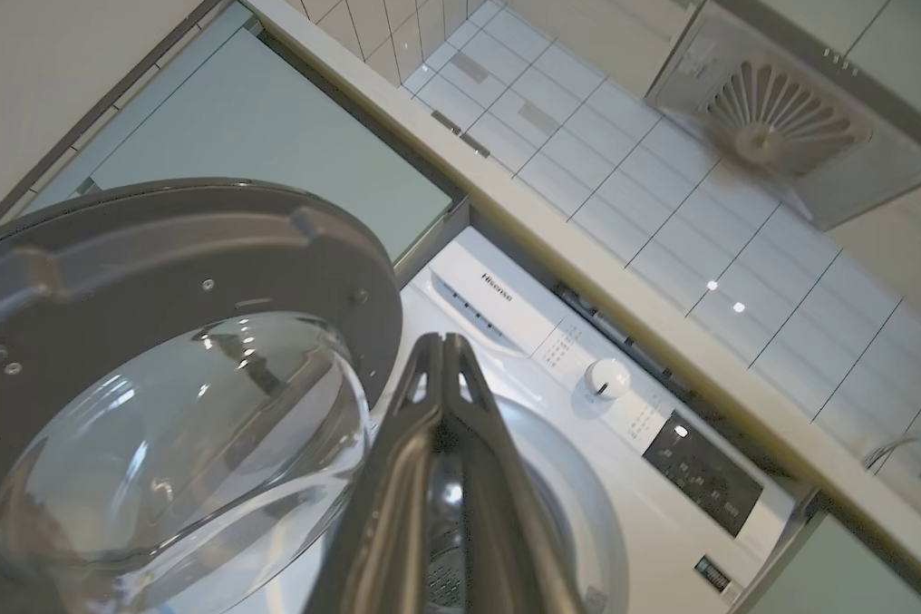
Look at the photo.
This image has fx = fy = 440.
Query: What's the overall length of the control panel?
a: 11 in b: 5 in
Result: b
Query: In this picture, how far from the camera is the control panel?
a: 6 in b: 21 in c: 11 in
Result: b
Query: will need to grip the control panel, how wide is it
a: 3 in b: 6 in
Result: a
